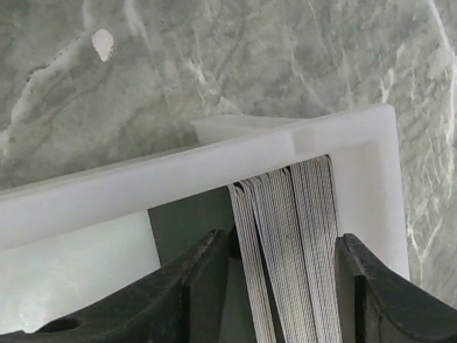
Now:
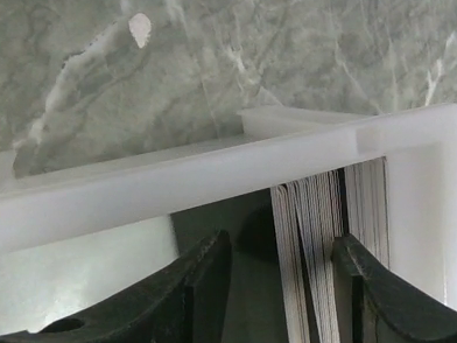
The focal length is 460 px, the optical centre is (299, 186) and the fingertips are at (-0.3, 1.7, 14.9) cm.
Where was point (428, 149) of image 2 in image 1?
[365, 147]
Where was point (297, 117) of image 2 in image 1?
[254, 124]
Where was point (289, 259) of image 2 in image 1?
[250, 255]
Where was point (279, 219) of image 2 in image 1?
[238, 217]
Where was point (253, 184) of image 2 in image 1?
[210, 182]
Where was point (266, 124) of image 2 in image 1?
[220, 131]
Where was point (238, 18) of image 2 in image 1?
[197, 32]
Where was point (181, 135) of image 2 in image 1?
[145, 144]
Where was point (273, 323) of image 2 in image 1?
[242, 319]
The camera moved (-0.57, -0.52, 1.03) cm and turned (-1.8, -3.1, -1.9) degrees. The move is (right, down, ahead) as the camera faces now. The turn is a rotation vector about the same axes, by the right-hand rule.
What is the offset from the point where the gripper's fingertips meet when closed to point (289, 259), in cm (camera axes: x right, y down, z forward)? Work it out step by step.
In image 1: (250, 255)
Lens distortion: small
With the camera's turn undone = (250, 255) rotated by (1.8, 3.1, 1.9) degrees = (273, 239)
Disparity in y = 239 - 259 = -20 px
Pixels from centre = 239 - 186 = 53 px
Depth = (focal length * move down - pixels from centre * move ahead) / disparity = (460 * (-0.52) - 53 * 1.03) / (-20) = (-239.2 - 54.59) / (-20) = -293.79 / (-20) = 14.7 cm
Right of the camera = (x - centre x) * depth / focal length = (289 - 299) * 14.7 / 460 = -0.3 cm
Down from the camera = (y - centre y) * depth / focal length = (259 - 186) * 14.7 / 460 = 2.3 cm
From the fingertips = (right, down, depth) - fingertips = (-0.3, 2.3, 14.7) - (-0.3, 1.7, 14.9) = (0.0, 0.6, -0.2) cm
Between the fingers? yes
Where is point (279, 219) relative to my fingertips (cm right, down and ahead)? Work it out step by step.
In image 1: (238, 217)
Lens distortion: small
With the camera's turn undone = (238, 217) rotated by (1.8, 3.1, 1.9) degrees = (262, 201)
Disparity in y = 201 - 219 = -18 px
Pixels from centre = 201 - 186 = 15 px
Depth = (focal length * move down - pixels from centre * move ahead) / disparity = (460 * (-0.52) - 15 * 1.03) / (-18) = (-239.2 - 15.45) / (-18) = -254.65 / (-18) = 14.1 cm
Right of the camera = (x - centre x) * depth / focal length = (279 - 299) * 14.1 / 460 = -0.6 cm
Down from the camera = (y - centre y) * depth / focal length = (219 - 186) * 14.1 / 460 = 1.0 cm
From the fingertips = (right, down, depth) - fingertips = (-0.6, 1.0, 14.1) - (-0.3, 1.7, 14.9) = (-0.3, -0.7, -0.8) cm
Between the fingers? maybe
